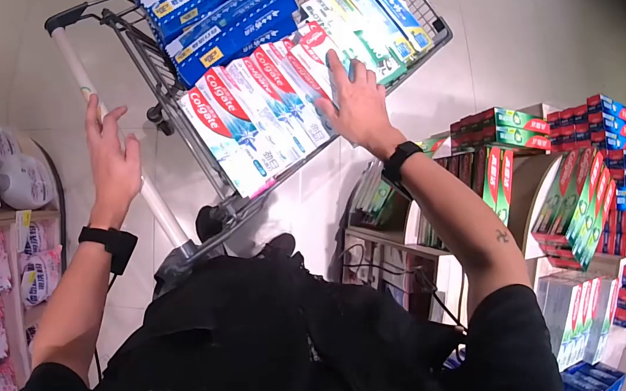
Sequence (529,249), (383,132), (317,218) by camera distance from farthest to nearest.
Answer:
(317,218) > (529,249) > (383,132)

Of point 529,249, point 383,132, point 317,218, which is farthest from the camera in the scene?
point 317,218

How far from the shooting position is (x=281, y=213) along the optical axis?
160.9 centimetres

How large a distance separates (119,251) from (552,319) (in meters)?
0.891

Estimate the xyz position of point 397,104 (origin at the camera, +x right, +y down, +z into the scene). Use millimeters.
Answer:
(451, -461, 1796)

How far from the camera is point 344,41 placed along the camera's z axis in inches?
30.47

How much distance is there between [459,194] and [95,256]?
485 millimetres

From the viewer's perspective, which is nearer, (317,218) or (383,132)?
(383,132)

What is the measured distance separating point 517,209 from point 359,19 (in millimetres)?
709

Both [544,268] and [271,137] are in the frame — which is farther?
[544,268]

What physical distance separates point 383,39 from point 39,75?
60.12 inches

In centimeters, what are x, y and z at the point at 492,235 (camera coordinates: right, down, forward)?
(21.7, 4.7, 38.9)

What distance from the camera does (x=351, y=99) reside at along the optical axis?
0.566 metres

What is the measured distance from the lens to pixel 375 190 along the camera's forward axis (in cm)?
138.5

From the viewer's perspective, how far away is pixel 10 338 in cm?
80.7

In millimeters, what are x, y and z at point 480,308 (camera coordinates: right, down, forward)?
(178, 114, 331)

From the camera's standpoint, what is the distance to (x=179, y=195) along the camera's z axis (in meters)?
1.388

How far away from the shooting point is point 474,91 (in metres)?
1.880

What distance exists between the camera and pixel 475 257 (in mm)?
397

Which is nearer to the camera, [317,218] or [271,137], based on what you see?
[271,137]

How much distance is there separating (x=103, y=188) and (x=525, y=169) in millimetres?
1120

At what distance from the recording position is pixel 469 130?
0.988 m

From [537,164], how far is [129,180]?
1.099 meters
